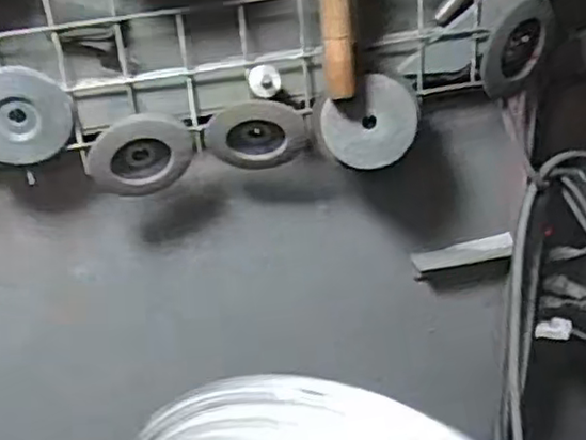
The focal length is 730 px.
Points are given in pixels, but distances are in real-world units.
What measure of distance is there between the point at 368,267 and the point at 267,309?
12.9 centimetres

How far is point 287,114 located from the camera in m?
0.664

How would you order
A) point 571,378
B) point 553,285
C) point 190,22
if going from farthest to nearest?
point 571,378, point 553,285, point 190,22

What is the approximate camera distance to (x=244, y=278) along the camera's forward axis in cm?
83.7

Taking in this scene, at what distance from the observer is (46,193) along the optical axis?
737 mm

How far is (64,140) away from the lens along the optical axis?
648 mm

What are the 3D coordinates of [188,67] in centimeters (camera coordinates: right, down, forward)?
(-9.4, -13.7, 65.2)

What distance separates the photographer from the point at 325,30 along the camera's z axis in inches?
24.43

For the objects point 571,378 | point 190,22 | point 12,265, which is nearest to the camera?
point 190,22

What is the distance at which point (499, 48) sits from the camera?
0.663 meters

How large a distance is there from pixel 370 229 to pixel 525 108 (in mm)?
209

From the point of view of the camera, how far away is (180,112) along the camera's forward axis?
66.7cm

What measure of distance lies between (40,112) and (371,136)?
0.302 meters

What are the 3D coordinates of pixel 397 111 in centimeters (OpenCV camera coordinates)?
(9.7, -10.0, 68.1)

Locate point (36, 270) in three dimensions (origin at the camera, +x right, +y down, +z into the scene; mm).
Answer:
(-276, 55, 776)

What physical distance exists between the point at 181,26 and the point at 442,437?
0.408 m

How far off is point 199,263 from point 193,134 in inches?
7.44

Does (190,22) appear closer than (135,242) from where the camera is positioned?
Yes

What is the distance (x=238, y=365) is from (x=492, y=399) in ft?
1.029

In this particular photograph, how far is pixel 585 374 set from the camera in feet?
3.729

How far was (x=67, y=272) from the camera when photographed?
0.781m

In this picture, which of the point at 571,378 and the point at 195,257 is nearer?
the point at 195,257
